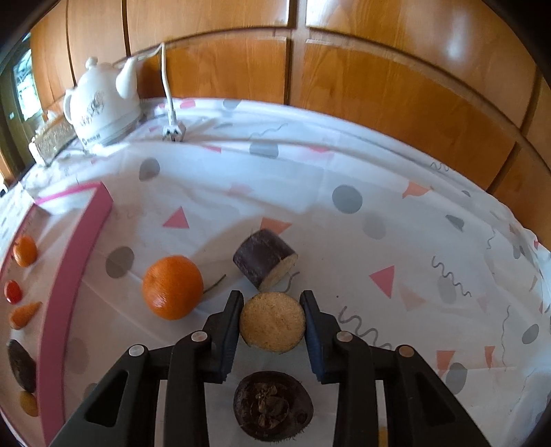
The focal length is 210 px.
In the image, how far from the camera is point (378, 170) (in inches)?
7.14

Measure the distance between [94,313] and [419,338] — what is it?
0.25 m

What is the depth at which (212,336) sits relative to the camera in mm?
75

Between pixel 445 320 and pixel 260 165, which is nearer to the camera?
pixel 445 320

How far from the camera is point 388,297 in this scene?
0.469 feet

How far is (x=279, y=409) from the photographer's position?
0.267ft

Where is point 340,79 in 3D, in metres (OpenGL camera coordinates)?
(0.094, 0.219, -0.217)

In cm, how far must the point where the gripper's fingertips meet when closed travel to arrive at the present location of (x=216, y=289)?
4.1

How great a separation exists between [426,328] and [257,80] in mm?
373

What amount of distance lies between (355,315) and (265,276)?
2.83 inches

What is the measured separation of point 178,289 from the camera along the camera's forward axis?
110 mm

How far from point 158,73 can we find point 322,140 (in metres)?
0.35

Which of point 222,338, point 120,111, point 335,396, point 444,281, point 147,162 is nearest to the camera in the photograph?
point 222,338

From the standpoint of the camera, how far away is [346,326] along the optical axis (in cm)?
13.1

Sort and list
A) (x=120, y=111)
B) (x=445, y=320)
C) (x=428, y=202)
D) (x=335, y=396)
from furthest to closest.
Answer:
(x=120, y=111), (x=428, y=202), (x=445, y=320), (x=335, y=396)

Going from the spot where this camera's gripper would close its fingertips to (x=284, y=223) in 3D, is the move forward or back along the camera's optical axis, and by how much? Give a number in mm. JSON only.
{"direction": "forward", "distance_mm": 49}

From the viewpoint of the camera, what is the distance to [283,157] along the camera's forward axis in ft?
0.65

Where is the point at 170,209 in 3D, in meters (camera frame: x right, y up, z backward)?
(-0.092, 0.027, -0.179)

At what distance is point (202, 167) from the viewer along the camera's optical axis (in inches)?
7.90

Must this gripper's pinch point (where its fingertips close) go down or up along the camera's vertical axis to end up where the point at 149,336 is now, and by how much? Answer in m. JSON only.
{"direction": "down", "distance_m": 0.029}

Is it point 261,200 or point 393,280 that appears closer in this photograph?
point 393,280

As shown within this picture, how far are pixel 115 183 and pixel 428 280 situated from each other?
348 millimetres

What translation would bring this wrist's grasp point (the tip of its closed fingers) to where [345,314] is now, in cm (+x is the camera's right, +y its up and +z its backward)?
(5.1, -1.6, -0.7)

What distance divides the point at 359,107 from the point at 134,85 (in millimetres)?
374

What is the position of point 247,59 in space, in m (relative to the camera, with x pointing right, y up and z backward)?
(-0.036, 0.272, -0.234)

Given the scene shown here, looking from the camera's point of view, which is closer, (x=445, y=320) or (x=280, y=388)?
(x=280, y=388)

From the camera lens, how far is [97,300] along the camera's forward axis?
4.83 inches
